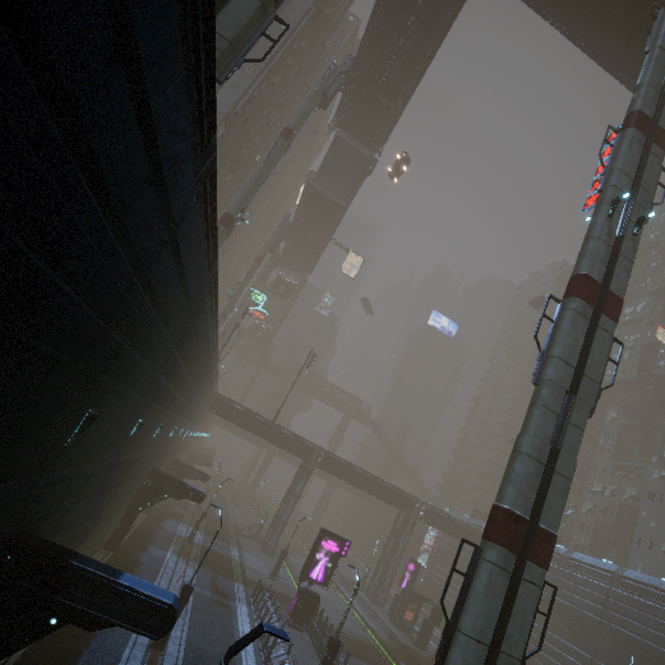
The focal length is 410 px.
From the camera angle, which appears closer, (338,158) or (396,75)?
(396,75)

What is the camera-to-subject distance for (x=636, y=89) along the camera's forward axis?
18.8 meters

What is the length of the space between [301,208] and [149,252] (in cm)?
4980

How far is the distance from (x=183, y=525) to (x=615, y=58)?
162 feet

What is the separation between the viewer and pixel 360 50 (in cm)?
3689

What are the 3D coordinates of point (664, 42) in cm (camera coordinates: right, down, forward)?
(1565, -1357, 1946)

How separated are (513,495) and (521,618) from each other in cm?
338

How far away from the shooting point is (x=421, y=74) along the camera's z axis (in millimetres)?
36007

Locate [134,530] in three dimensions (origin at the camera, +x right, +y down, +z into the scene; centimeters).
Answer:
(-1408, 1419, 2894)

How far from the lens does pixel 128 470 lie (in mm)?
17004

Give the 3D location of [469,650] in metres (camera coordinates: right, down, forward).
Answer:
(3.74, 8.70, 10.49)

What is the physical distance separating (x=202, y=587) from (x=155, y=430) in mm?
11979

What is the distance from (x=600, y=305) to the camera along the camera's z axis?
14.4 meters

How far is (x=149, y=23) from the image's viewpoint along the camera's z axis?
4.18 meters

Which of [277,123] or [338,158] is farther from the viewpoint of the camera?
[277,123]

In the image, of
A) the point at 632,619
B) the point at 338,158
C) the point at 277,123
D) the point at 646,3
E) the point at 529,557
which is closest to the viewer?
the point at 529,557

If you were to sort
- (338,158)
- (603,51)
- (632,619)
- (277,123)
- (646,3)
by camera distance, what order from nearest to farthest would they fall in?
(646,3), (603,51), (632,619), (338,158), (277,123)

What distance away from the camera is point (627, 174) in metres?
16.7

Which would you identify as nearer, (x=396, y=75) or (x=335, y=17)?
(x=396, y=75)

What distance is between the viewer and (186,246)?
8.74 m

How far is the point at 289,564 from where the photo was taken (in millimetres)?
43369

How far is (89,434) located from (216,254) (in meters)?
6.38

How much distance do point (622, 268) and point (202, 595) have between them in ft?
88.4
